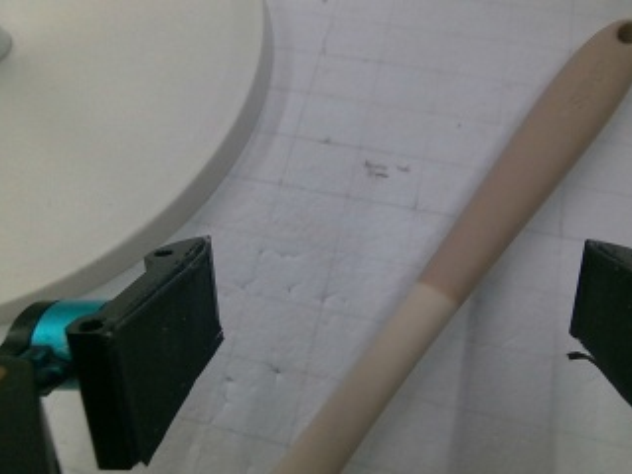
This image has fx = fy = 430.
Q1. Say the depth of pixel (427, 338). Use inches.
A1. 4.6 inches

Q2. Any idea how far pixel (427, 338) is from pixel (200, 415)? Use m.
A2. 0.069 meters

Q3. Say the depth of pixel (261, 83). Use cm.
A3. 16.2 centimeters

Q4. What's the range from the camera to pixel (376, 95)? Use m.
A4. 0.161 meters

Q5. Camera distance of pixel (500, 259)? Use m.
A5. 0.133 meters

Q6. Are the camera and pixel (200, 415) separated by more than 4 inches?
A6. yes

